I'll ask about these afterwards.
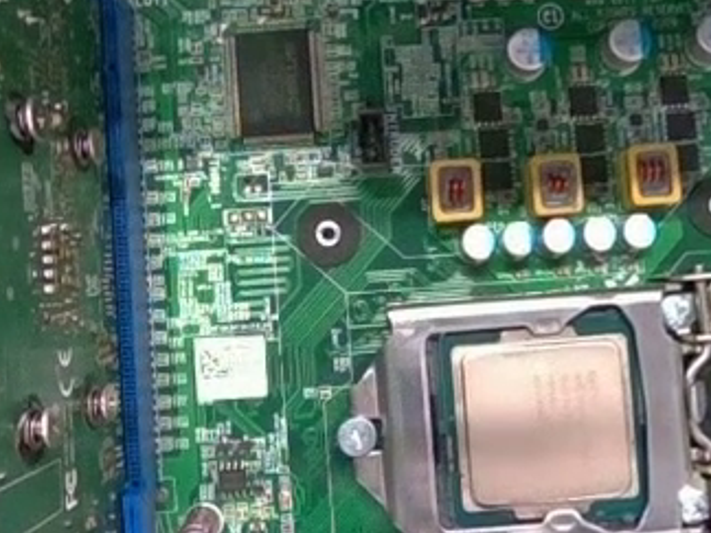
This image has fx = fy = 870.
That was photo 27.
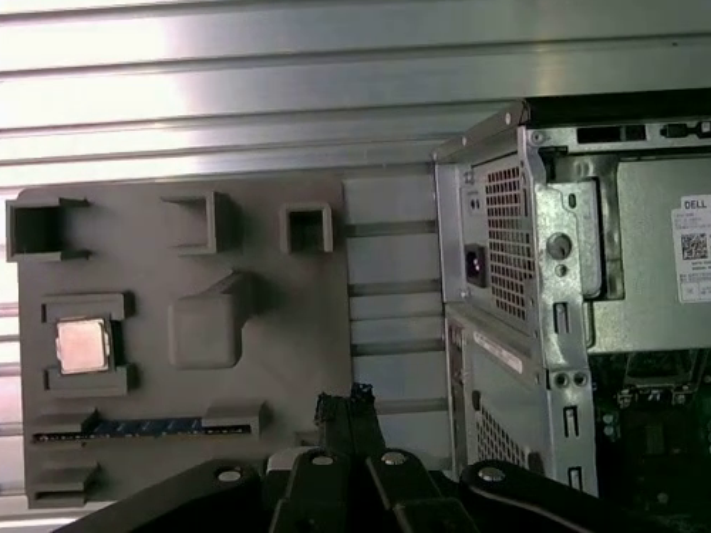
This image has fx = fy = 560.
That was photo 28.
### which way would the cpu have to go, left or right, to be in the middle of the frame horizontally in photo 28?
Right

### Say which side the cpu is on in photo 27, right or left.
Right

